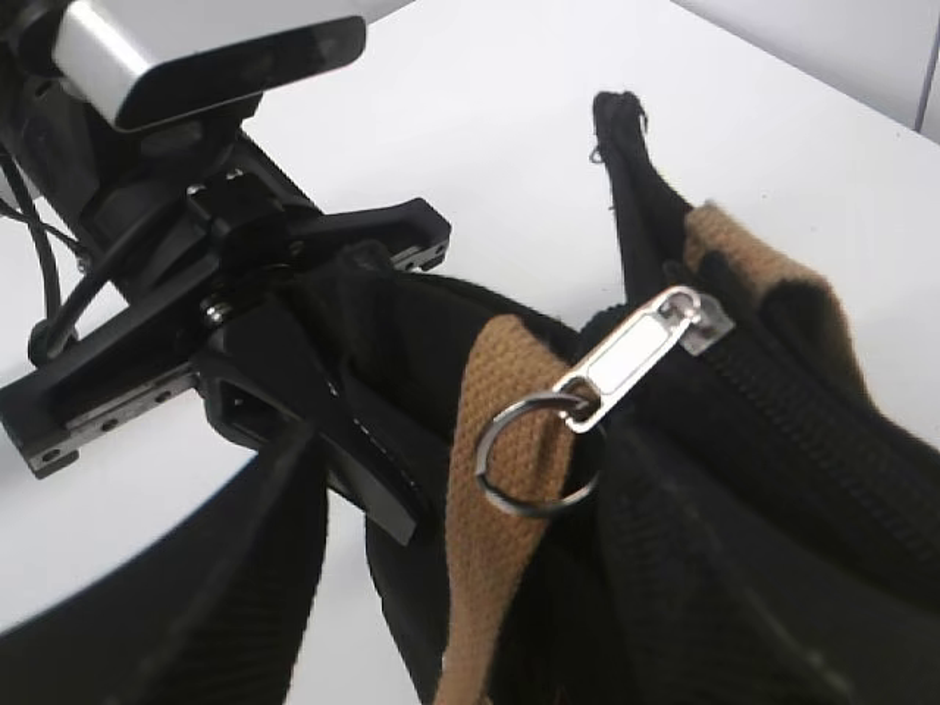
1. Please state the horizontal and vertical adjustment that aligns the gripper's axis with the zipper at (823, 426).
Correction is 5.1 cm to the right and 1.8 cm up.
